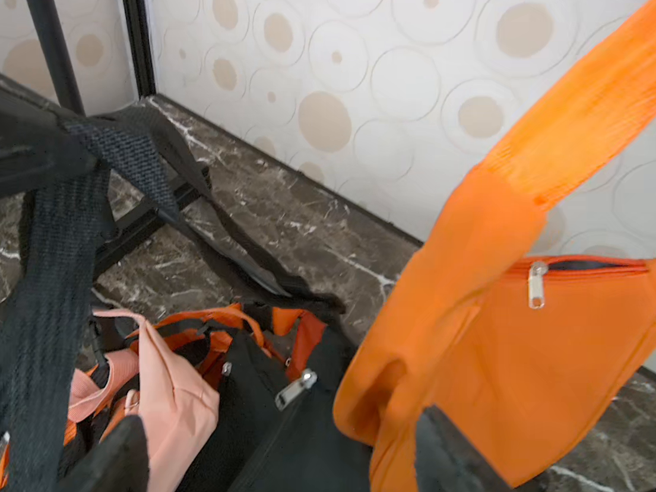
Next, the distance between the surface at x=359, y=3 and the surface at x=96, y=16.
~507mm
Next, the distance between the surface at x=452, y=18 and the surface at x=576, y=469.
~513mm
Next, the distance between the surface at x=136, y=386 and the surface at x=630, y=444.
~576mm
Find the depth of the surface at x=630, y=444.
~547mm
